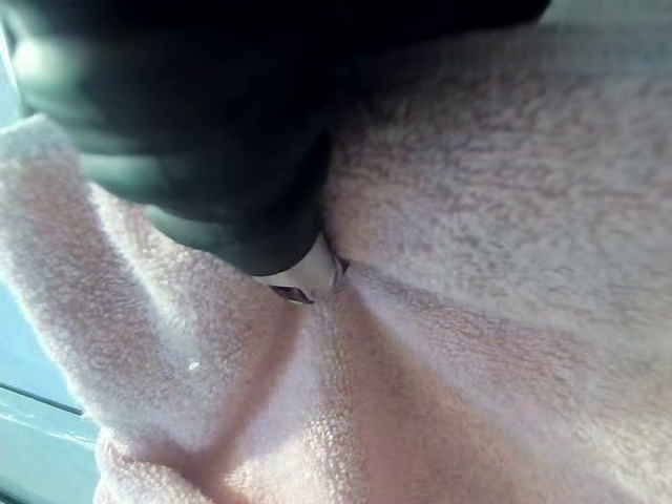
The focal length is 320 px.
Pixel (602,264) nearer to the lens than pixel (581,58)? No.
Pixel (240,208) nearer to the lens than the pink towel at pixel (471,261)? Yes.
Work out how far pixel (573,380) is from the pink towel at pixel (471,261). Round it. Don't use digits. Five centimetres.
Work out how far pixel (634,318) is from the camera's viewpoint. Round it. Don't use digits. Nine centimetres.
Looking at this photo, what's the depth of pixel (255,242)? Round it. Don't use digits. Eight centimetres.
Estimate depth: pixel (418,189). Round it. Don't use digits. Nine centimetres.
